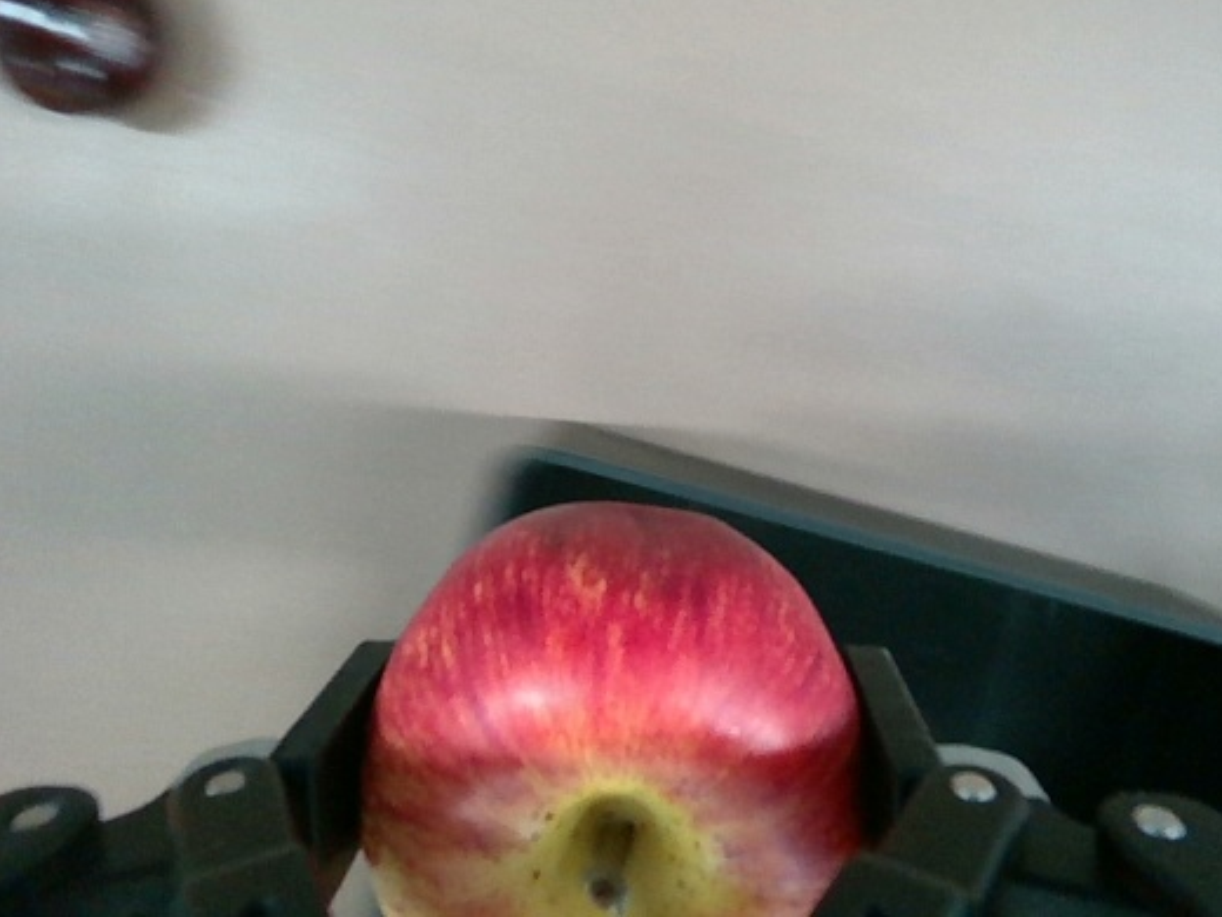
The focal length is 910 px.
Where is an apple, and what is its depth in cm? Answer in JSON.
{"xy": [616, 718], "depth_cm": 11.4}
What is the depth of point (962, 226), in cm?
39.0
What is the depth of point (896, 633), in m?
0.41
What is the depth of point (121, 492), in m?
0.38
